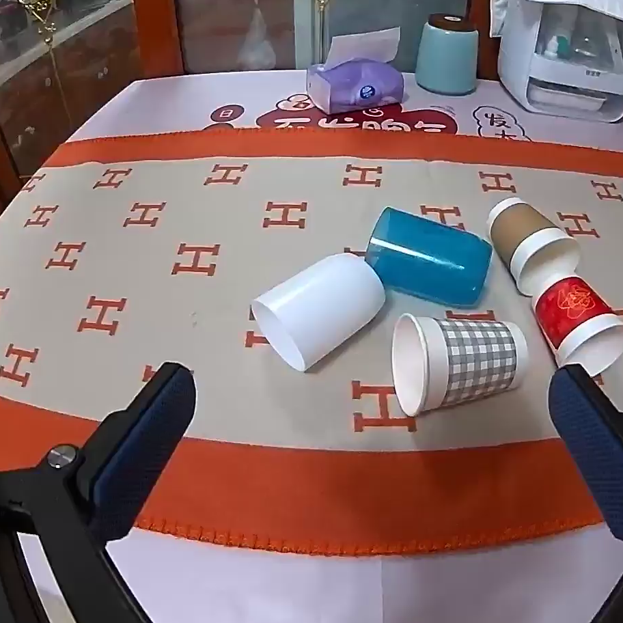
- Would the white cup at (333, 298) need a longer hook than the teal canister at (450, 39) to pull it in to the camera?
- No.
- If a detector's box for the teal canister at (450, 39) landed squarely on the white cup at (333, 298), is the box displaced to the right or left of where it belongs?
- Left.
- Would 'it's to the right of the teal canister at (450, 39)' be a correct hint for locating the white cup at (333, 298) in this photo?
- No.
